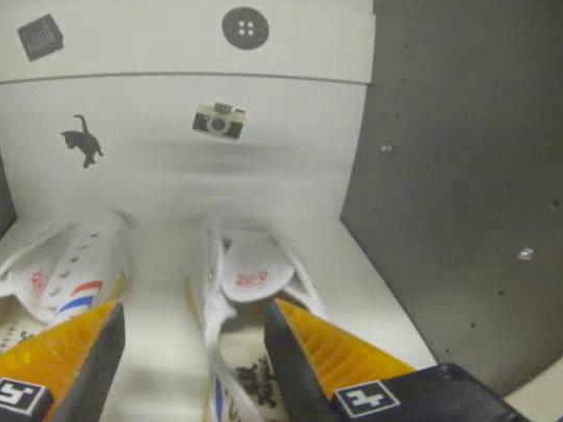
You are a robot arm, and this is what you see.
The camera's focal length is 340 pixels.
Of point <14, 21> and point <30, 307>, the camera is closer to point <30, 307>.
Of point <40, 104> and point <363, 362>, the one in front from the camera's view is point <363, 362>.
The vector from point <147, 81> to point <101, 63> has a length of 4.2 centimetres.
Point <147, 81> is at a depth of 23.0 centimetres.
